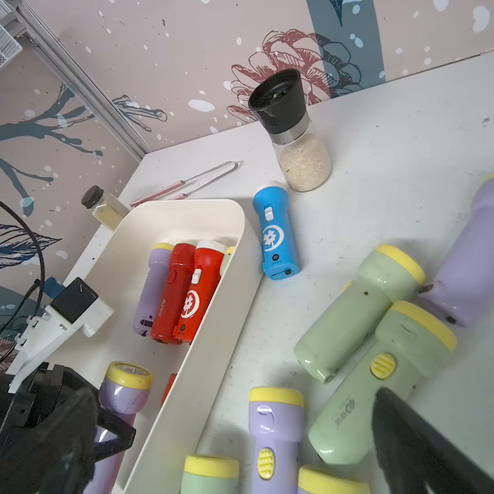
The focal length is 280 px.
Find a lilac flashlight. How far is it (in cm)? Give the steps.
Location: (276, 419)
Edge pixels: (255, 440), (300, 440)
Apparent size = 300 - 255 = 45 px
Real size ~ 3.4 cm
Distance = focal length * real size / apparent size = 280 * 3.4 / 45 = 21.2 cm
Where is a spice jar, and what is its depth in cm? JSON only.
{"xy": [276, 103], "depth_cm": 28.8}
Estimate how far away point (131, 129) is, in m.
0.766
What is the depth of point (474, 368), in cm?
20.0
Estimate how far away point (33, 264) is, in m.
0.633
